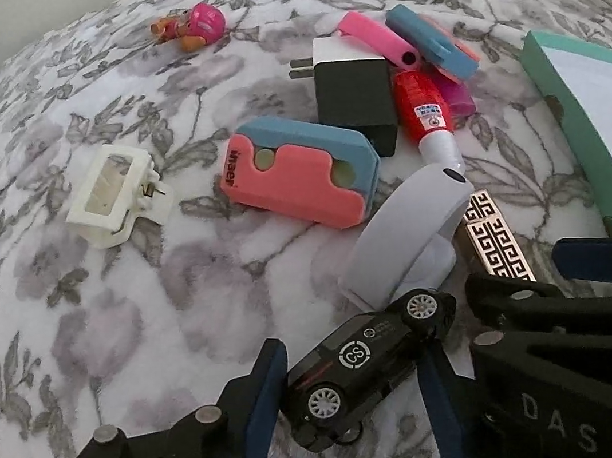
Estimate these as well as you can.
* **the black toy car measured width:** 1.1 inches
* **farthest of the black toy car and the floral bedspread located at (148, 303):** The floral bedspread
